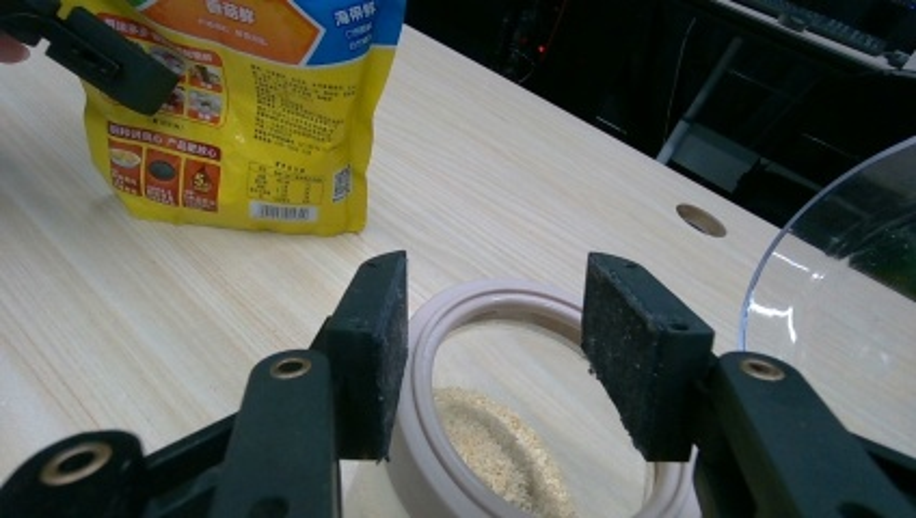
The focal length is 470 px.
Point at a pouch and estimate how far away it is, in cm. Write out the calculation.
Location: (247, 119)
Opposite edges: (85, 117), (372, 117)
Size in pixels = 372 - 85 = 287 px
True size ≈ 13.4 cm
Depth = focal length · true size / size in pixels = 470 · 13.4 / 287 = 21.9 cm
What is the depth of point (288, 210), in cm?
25.0
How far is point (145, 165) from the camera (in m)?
0.227
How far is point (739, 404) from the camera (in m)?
0.061
